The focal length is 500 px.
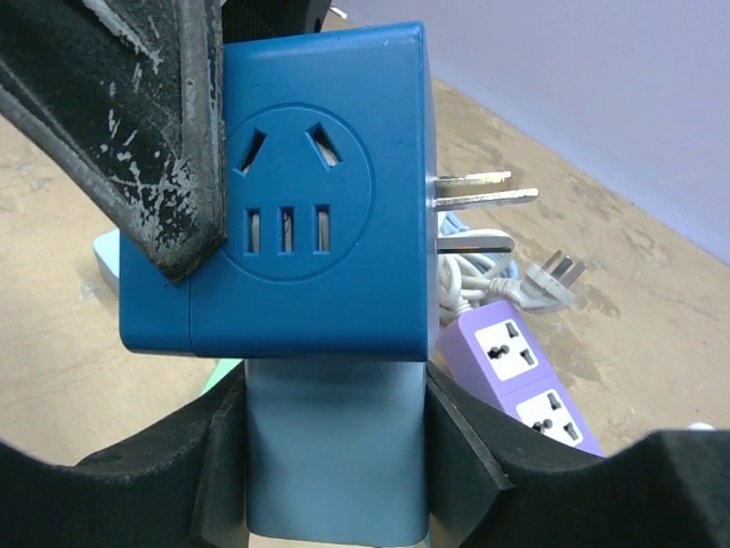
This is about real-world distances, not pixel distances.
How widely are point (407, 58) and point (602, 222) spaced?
1.692 ft

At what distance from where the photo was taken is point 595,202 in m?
0.559

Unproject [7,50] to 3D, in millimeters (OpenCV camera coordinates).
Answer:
(-59, -37, 79)

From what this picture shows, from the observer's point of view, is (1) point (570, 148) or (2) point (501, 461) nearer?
(2) point (501, 461)

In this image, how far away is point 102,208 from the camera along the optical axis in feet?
0.268

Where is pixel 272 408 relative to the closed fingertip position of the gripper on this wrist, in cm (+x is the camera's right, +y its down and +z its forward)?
(-1.3, 0.1, -4.1)

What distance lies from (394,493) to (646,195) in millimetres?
602

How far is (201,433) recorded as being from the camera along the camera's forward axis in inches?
3.33

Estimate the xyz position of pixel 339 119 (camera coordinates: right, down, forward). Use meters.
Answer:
(-0.004, -0.026, 0.085)

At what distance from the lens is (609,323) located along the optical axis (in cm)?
43.2

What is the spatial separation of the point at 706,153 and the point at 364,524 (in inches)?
23.54

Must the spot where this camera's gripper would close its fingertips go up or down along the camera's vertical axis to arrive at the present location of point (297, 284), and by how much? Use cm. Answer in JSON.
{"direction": "up", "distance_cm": 2.6}

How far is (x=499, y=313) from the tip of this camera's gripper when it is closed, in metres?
0.199

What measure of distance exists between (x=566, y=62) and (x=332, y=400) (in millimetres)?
615

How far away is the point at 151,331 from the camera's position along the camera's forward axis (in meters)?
0.090

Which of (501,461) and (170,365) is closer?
(501,461)

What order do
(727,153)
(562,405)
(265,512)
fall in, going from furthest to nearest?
(727,153) → (562,405) → (265,512)

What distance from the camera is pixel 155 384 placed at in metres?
0.297

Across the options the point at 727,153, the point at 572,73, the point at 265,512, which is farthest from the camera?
the point at 572,73

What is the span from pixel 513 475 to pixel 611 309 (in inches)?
16.88

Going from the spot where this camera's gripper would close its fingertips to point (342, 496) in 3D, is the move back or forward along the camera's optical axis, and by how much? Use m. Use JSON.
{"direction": "back", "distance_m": 0.042}

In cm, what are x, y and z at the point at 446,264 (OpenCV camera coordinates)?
(5.3, -0.6, 33.0)

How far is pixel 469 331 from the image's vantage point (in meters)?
0.309

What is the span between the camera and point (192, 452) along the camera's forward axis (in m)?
0.076

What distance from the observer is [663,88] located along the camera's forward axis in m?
0.543

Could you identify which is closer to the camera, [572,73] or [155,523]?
[155,523]

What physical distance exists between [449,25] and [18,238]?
58.2 cm
